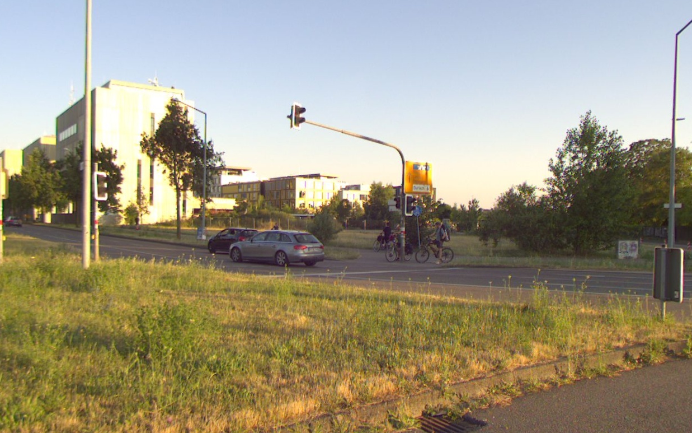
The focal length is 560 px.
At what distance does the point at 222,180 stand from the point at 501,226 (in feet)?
76.0

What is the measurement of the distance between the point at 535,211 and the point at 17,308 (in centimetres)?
2741

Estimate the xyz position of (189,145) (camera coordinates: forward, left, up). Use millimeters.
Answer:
(44090, 12428, 5455)

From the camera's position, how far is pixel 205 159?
41439mm

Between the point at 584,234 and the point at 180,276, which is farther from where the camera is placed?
the point at 584,234

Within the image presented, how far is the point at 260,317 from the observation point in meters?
7.72

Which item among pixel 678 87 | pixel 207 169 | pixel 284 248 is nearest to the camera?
pixel 284 248

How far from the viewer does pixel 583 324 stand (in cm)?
753

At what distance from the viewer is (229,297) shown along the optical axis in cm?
924

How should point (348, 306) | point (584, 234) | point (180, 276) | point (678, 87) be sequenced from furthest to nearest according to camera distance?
point (584, 234) → point (678, 87) → point (180, 276) → point (348, 306)

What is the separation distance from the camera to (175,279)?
38.0 ft

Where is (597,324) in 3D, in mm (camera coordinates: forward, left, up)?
(7494, -3377, -1383)

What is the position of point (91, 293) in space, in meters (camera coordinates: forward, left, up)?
(9.37, 4.34, -1.26)

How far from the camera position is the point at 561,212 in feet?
101

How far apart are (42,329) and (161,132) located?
1528 inches

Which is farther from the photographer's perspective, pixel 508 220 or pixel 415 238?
pixel 415 238

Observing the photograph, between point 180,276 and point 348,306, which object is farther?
point 180,276

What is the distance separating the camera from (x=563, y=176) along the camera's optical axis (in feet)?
101

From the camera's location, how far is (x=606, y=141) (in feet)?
102

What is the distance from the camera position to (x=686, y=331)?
7328mm

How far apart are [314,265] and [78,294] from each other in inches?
490

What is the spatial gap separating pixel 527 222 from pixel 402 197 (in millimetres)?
8194

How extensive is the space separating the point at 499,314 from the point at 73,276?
938 cm
